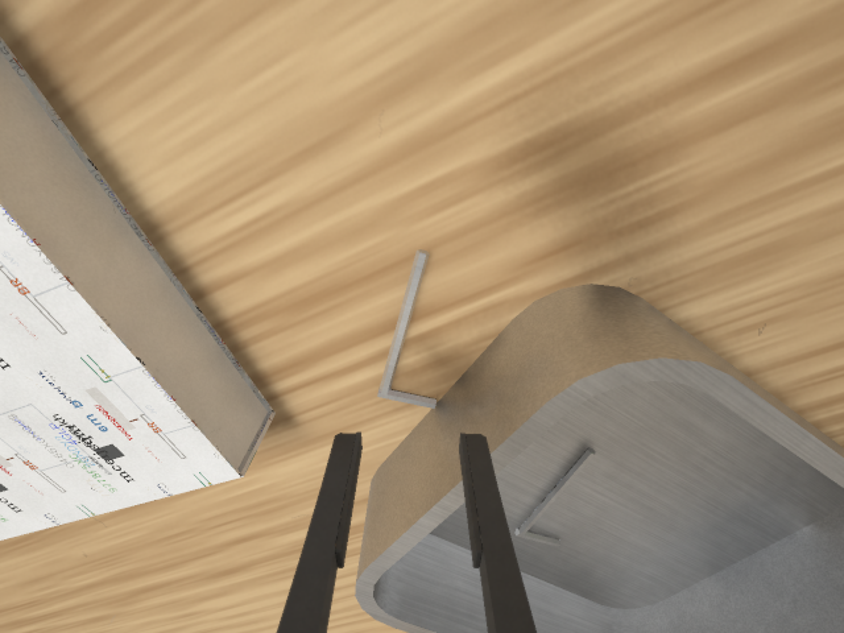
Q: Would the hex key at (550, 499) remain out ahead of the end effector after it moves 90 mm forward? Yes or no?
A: No.
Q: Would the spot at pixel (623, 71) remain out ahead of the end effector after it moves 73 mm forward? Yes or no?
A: No.
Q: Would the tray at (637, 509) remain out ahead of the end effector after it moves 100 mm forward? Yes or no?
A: No.
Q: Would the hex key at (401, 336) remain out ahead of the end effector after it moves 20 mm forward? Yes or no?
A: Yes.
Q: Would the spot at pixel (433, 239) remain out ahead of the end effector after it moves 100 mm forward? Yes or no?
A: No.
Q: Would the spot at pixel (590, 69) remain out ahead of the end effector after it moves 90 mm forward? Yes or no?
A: No.
